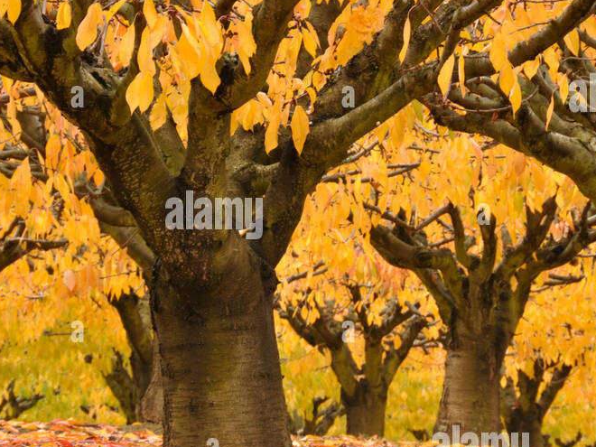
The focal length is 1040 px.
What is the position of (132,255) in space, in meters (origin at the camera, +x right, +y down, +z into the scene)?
(-1.85, 0.35, 11.44)

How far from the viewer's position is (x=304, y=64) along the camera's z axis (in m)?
7.81

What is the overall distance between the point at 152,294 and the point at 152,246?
1.18ft

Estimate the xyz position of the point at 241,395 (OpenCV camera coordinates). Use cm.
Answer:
(-35, 108, 643)

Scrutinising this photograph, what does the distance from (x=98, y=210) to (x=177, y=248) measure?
15.3 feet

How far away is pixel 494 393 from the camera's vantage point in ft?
44.7

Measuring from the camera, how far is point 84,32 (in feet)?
15.1

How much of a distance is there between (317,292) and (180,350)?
37.7 ft

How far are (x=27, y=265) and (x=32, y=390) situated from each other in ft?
31.9

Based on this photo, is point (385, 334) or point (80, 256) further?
point (385, 334)

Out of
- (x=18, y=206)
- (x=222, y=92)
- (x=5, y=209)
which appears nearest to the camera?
(x=222, y=92)

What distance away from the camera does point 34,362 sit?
77.2 ft

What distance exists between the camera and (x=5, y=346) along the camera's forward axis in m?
23.9

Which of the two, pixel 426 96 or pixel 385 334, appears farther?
pixel 385 334

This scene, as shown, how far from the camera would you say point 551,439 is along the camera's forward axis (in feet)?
93.2

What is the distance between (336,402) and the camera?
3015cm

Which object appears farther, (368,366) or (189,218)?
(368,366)

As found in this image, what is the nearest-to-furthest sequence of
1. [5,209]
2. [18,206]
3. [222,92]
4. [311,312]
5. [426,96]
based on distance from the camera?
[222,92], [426,96], [18,206], [5,209], [311,312]

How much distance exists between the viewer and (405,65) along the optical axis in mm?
6445

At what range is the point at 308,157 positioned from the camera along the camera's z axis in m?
6.61

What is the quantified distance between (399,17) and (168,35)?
1.81 meters

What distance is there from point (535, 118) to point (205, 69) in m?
4.39

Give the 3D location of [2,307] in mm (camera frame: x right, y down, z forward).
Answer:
(-5729, 1625, 19667)
